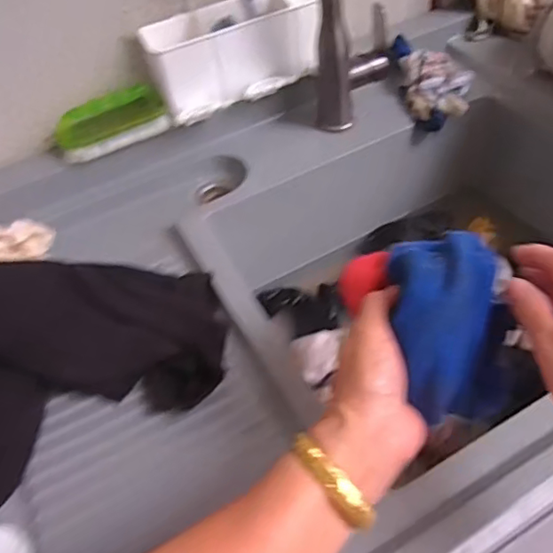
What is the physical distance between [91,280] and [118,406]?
0.148 meters

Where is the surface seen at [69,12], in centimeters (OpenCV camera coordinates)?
(-25.9, -33.1, 72.4)

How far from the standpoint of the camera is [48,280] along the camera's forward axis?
0.622 metres

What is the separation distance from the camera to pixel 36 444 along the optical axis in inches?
21.15

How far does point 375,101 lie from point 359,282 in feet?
1.494

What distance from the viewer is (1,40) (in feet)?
2.316

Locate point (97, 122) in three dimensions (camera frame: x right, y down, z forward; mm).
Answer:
(-223, -193, 725)

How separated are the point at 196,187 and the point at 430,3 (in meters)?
0.483

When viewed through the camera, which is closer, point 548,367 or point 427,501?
point 548,367

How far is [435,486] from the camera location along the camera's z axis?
0.452 metres

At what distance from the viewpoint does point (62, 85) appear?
2.538ft

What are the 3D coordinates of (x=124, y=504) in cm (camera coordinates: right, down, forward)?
(-12.7, 19.0, 50.8)

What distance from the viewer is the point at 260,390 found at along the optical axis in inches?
21.46

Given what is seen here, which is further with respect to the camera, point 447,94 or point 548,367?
point 447,94

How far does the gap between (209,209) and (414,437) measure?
0.431 m

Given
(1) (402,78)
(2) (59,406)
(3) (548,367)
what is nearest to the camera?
(3) (548,367)

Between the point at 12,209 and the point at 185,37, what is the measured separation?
0.972 feet

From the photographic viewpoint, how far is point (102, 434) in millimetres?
544

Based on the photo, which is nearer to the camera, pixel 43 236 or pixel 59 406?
pixel 59 406

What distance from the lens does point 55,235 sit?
0.724 metres

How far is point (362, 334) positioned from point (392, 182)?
48.0 cm

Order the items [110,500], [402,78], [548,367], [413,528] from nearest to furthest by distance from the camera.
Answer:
1. [548,367]
2. [413,528]
3. [110,500]
4. [402,78]

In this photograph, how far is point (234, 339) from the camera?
0.578m
